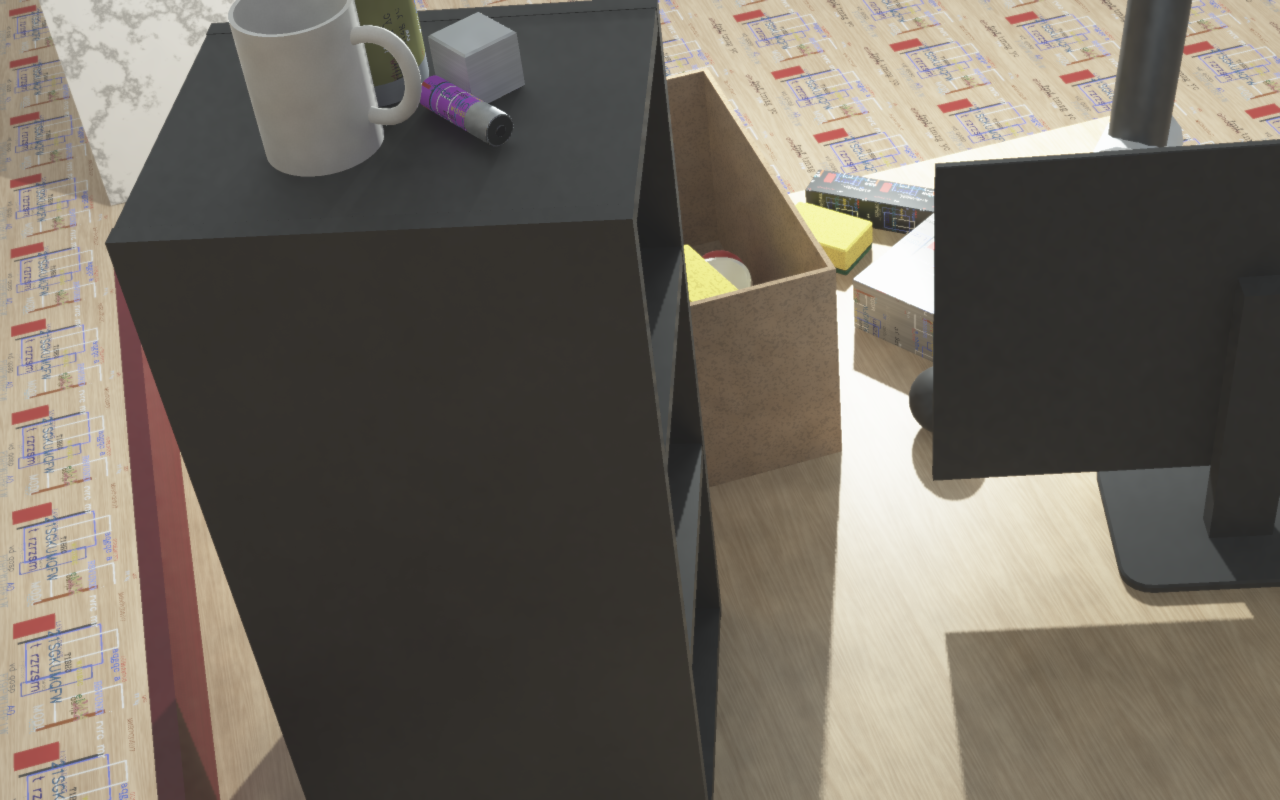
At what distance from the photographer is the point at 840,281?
1.944 meters

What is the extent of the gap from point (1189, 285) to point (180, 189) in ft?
2.632

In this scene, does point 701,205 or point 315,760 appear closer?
point 315,760

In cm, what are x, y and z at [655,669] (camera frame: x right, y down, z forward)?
(1.1, 19.0, 127.2)

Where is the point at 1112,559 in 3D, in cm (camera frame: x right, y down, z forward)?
(41.9, 14.1, 160.0)

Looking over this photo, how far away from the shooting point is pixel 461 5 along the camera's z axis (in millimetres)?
3984

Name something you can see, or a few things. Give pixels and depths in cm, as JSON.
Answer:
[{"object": "battery", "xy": [466, 111], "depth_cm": 109.0}, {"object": "cube", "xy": [478, 57], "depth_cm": 110.5}]

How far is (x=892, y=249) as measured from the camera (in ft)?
6.145

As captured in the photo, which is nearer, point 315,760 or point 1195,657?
point 315,760

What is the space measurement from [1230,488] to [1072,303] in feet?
0.788

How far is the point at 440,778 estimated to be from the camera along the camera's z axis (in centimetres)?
137.1

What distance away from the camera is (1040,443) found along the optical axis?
1.562 m

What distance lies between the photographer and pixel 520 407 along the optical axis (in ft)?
3.666

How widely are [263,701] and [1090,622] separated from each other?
28.32 inches

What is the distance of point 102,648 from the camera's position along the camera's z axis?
8.582 ft

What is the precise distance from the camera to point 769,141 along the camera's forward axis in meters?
3.448

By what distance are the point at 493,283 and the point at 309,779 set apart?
0.514m

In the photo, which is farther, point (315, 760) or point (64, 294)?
point (64, 294)
